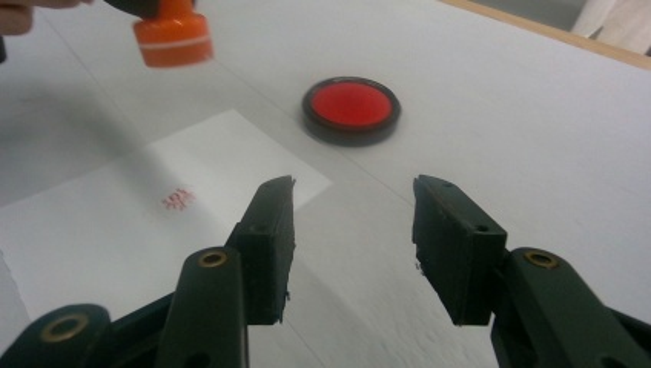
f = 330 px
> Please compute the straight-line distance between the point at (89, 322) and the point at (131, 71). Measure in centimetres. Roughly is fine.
It comes to 28 centimetres.
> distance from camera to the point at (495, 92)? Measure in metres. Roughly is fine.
Estimated at 0.27 metres.
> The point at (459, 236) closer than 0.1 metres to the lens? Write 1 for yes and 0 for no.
1
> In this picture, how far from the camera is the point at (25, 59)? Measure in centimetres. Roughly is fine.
It's 28 centimetres away.
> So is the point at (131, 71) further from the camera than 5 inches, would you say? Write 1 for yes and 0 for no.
1
